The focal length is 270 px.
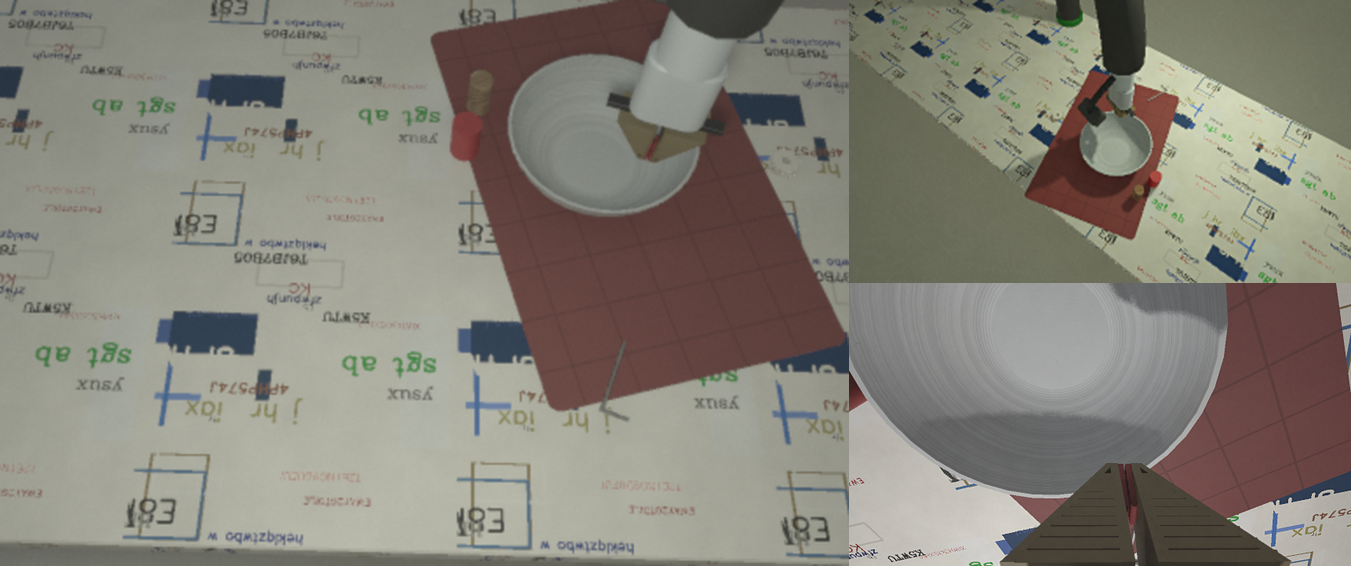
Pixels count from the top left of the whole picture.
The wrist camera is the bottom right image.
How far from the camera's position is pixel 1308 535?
0.28m

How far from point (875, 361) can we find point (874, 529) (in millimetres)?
214

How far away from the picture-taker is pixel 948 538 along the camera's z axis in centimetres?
27.3

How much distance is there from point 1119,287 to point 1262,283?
0.09 meters

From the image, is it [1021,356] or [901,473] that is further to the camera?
[901,473]

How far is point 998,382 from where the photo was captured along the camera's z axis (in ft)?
0.60

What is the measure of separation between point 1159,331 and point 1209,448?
11.3 cm

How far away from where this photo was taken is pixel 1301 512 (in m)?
0.27

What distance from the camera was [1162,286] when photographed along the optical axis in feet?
0.46

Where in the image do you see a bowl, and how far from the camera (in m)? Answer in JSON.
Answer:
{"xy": [1037, 373], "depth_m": 0.183}

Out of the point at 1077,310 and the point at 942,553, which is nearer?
the point at 1077,310

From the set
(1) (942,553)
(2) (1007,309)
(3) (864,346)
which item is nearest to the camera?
(3) (864,346)

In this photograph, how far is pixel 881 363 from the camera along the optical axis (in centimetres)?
13.7

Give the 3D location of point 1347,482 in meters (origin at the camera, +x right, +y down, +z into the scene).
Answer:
(0.225, 0.053, 0.248)

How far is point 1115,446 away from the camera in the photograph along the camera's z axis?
179 mm

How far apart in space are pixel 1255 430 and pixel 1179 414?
101 millimetres

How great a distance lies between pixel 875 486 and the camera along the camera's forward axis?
0.24m

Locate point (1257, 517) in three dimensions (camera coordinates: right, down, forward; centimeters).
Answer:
(15.5, 9.1, 26.9)
